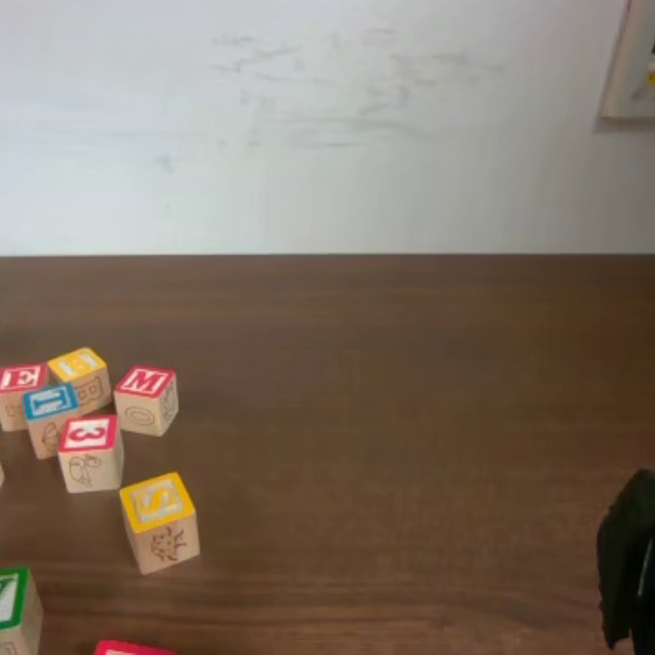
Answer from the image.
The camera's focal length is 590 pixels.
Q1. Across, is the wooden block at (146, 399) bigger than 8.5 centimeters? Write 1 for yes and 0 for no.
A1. 0

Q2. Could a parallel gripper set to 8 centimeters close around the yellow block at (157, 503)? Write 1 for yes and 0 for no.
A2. 1

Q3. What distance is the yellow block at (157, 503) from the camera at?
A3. around 28.6 centimeters

